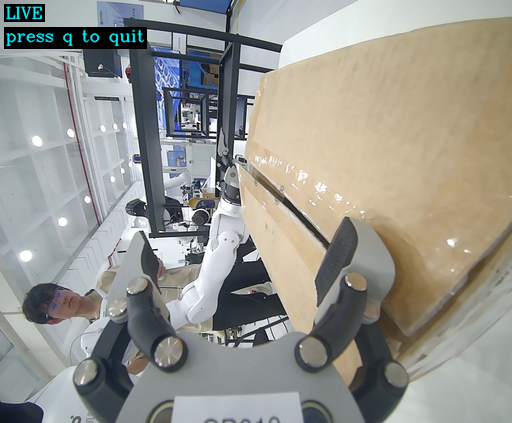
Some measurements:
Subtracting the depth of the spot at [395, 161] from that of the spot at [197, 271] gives 90.8 cm.
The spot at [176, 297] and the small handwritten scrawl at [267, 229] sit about 92.3 cm from each other.
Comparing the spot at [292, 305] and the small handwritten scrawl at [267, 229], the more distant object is the small handwritten scrawl at [267, 229].
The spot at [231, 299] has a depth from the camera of 97.1 cm.
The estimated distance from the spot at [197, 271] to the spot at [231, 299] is 22.1 cm.
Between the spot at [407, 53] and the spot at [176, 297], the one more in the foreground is the spot at [407, 53].
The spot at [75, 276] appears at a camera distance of 404.9 cm.
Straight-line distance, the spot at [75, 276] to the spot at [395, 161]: 570.7 cm.
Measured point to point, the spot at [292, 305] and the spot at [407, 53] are 19.2 cm apart.
